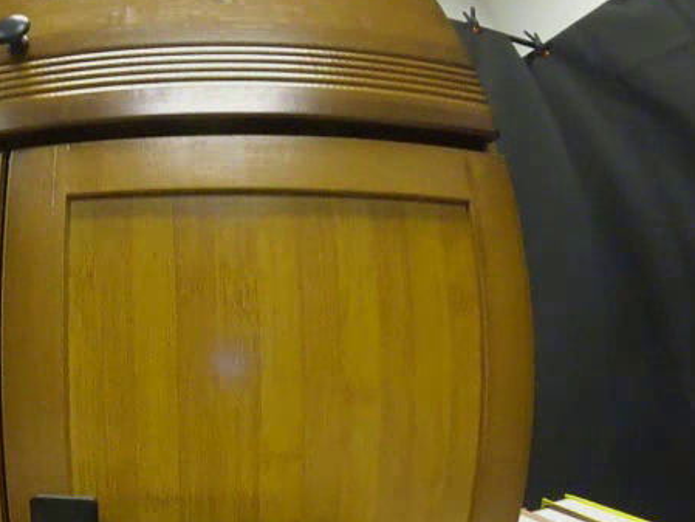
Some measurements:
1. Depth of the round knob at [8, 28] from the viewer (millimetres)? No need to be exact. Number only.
221
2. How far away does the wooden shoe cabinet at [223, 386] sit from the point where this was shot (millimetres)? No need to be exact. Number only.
234
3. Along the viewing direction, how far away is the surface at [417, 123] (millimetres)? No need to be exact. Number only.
293
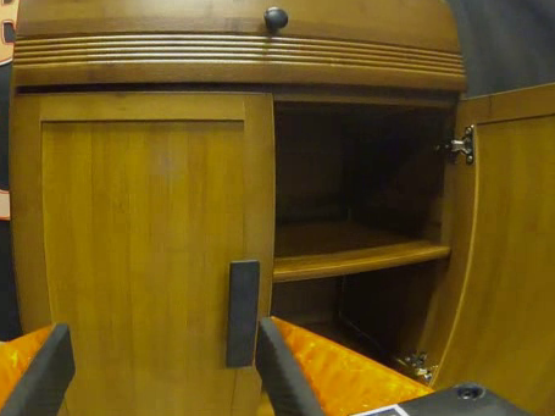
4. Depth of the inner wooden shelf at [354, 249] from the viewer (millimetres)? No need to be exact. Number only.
554
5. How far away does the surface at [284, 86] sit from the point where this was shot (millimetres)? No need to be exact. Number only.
405
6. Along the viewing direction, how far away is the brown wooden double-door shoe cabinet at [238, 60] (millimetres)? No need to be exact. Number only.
378
